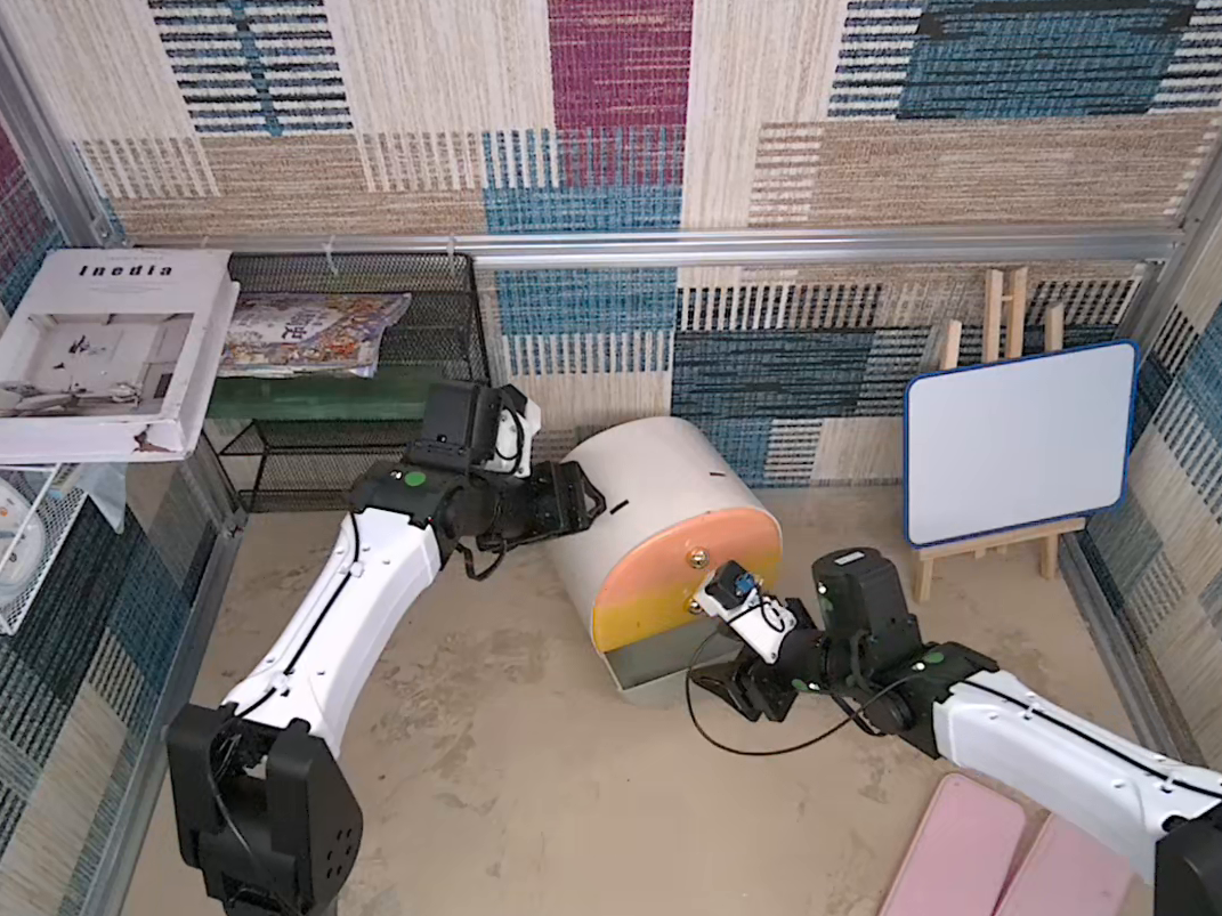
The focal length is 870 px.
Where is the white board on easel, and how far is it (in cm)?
(1011, 445), 101.9 cm
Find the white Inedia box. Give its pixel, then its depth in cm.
(116, 357), 76.2 cm
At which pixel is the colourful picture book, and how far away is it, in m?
(280, 333), 0.859 m
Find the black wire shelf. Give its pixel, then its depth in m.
(284, 443), 1.179 m
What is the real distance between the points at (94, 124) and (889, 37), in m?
0.777
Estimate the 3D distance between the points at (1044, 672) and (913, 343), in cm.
43.7
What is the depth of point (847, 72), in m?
0.836
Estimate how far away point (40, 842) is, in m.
0.859
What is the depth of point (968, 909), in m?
0.846
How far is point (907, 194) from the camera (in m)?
0.938
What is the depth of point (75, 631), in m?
0.922
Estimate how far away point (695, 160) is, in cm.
90.2
